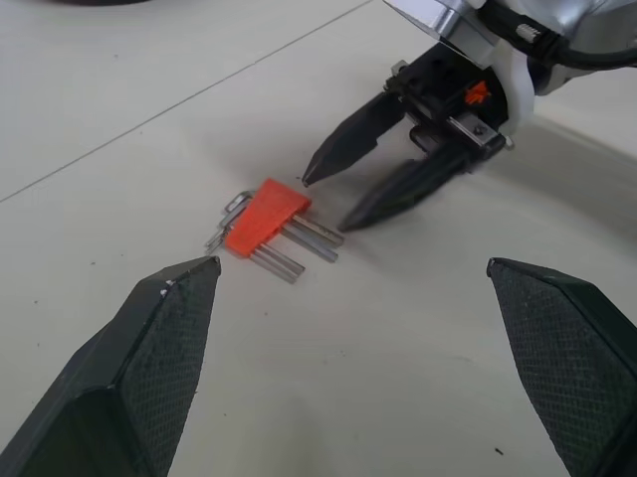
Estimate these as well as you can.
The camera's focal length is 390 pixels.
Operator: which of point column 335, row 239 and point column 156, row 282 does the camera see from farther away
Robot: Point column 335, row 239, it's more distant.
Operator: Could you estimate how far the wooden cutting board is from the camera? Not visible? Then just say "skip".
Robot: skip
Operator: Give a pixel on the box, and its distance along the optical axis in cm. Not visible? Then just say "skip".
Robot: skip
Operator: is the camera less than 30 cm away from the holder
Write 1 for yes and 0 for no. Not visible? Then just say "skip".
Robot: 1.
